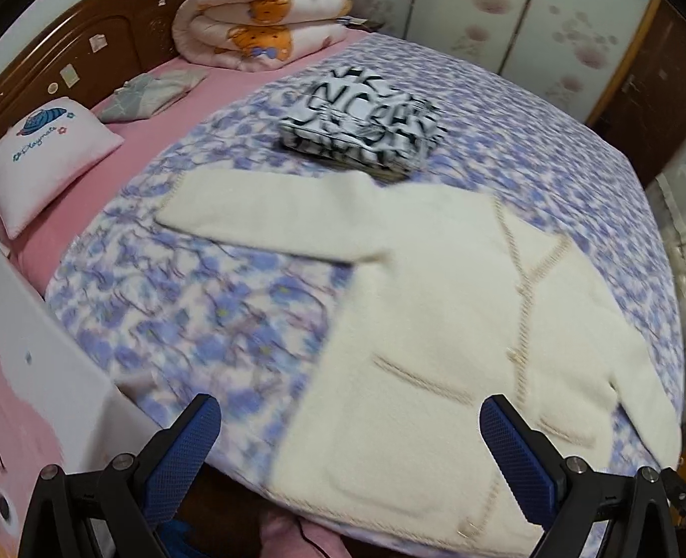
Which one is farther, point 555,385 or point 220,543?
point 220,543

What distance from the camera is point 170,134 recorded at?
2.116ft

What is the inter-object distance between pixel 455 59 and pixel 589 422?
154.3 centimetres

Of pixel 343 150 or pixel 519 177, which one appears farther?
pixel 519 177

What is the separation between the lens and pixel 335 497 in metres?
0.307

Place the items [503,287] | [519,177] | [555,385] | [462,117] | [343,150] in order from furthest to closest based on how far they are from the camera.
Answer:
1. [462,117]
2. [519,177]
3. [343,150]
4. [503,287]
5. [555,385]

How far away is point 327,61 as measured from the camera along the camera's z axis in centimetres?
93.1

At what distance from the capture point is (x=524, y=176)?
2.201 feet

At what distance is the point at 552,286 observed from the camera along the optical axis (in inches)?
19.31

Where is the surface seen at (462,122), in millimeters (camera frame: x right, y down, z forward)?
(344, -469, 780)

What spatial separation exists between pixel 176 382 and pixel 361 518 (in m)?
0.298

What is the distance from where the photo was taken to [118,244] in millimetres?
449

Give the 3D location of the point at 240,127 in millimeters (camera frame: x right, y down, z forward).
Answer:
(-237, -361, 638)

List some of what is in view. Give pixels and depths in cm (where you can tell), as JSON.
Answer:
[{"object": "rolled bear-print quilt", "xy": [258, 20]}, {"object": "bedspread", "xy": [188, 311], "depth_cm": 40.6}, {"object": "wooden headboard", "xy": [98, 60]}, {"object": "small pink pillow", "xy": [48, 156]}]

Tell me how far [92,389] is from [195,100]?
85.7 centimetres

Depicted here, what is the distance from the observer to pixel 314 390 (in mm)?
368

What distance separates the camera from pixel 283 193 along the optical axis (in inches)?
21.17

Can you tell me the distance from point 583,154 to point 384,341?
1.154 metres
